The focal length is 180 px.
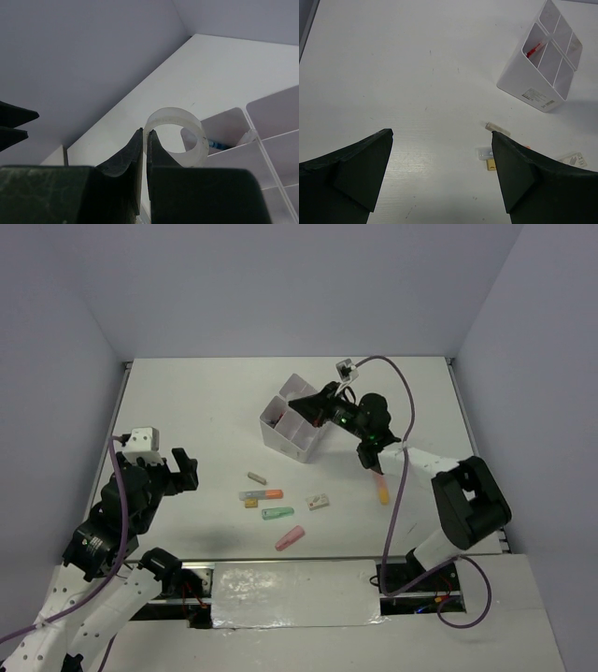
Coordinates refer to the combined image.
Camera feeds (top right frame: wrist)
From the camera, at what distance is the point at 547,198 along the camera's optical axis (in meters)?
0.065

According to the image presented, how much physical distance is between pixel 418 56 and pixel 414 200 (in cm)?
32.8

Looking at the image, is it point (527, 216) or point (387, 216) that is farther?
point (387, 216)

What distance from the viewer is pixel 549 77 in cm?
38.1

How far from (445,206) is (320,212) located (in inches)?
12.32

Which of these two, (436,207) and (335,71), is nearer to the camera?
(436,207)

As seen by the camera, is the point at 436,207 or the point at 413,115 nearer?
the point at 436,207

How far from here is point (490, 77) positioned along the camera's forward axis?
469mm

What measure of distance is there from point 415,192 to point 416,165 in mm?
50

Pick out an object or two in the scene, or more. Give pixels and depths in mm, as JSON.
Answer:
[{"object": "red pen", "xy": [534, 49], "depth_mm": 403}]

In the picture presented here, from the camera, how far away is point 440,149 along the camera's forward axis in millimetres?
385

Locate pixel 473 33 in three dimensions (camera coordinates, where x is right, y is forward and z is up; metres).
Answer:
(0.071, 0.515, 0.227)

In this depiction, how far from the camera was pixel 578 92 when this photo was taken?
49.2 centimetres

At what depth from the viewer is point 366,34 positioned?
1.516 ft

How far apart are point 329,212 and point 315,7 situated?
592mm

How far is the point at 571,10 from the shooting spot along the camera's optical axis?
24.24 inches

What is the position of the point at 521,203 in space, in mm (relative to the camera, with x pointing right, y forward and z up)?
(36, 89, -44)

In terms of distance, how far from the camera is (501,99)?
17.72 inches
